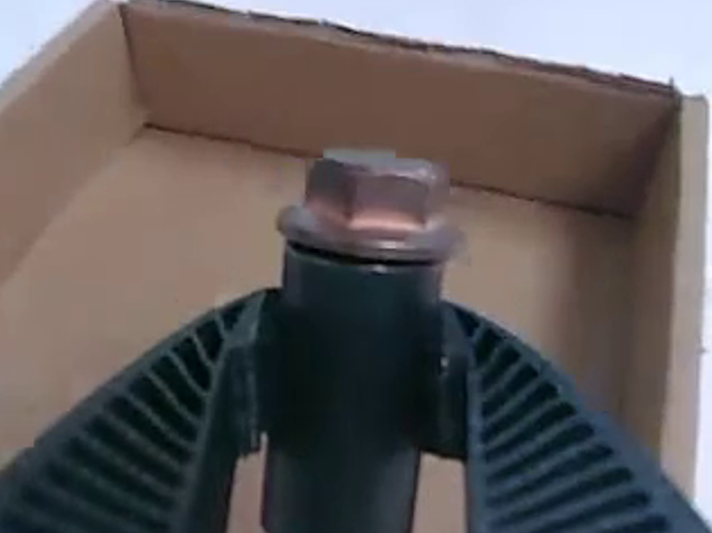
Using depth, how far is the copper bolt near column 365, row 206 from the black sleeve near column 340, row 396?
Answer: about 22 millimetres
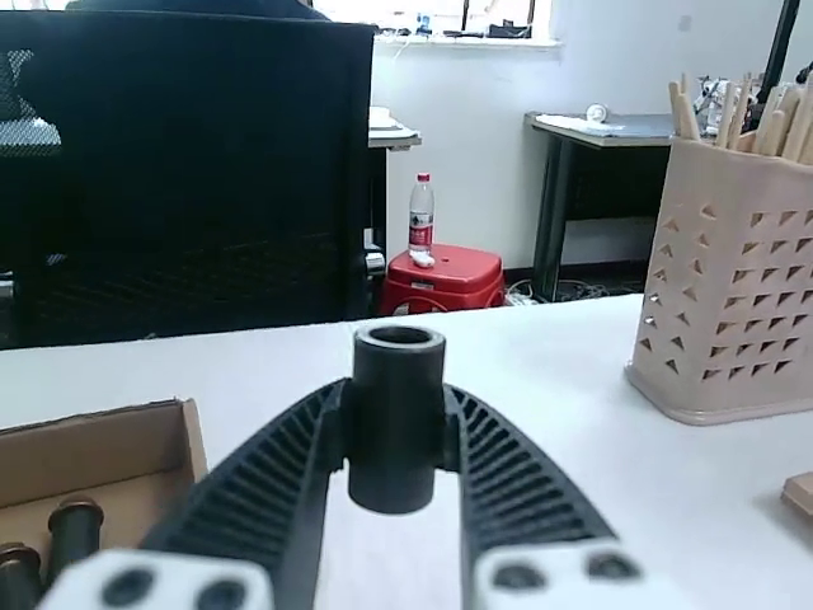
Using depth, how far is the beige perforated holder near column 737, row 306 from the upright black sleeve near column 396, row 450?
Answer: about 250 millimetres
